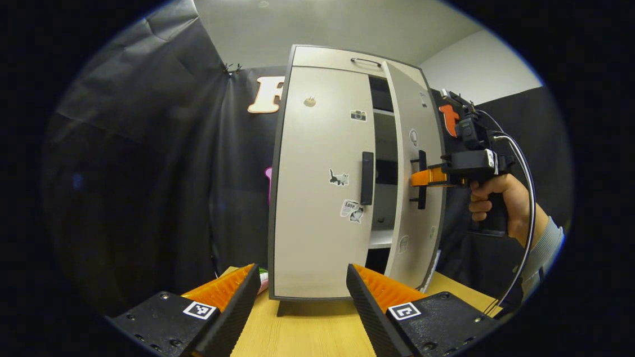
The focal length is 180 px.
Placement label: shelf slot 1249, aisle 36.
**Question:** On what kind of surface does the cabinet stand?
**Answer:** The cabinet stands on a light wooden surface.

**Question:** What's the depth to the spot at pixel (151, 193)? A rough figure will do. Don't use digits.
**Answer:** thirty-seven centimetres

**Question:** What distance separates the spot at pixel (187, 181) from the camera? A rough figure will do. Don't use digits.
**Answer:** fifty-seven centimetres

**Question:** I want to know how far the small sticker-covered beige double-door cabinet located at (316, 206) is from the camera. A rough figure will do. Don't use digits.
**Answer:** forty-two centimetres

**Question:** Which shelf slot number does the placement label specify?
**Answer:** The placement label specifies shelf slot 1249.

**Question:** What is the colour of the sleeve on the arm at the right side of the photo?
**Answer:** Light blue

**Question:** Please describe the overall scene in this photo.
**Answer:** A pale cabinet with two doors and a few stickers stands before dark hanging sheeting, and its right door is ajar. At the right, a hand holds a black device with orange fingers at that door's handle. The black and orange jaws of another gripper, bearing square printed markers, extend into view from the bottom.

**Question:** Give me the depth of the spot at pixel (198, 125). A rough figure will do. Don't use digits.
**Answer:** sixty-two centimetres

